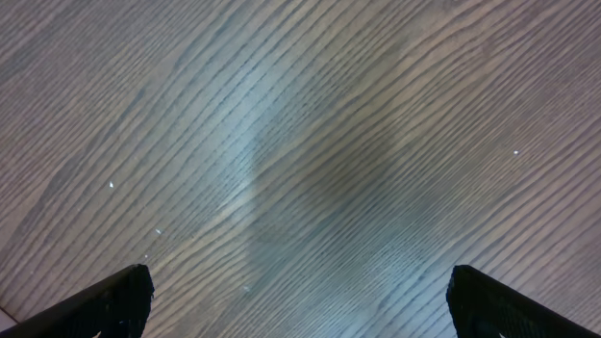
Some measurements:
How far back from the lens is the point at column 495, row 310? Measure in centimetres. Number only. 7.3
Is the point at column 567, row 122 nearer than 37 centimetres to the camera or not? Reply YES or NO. YES
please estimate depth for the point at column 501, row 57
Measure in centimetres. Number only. 26.4
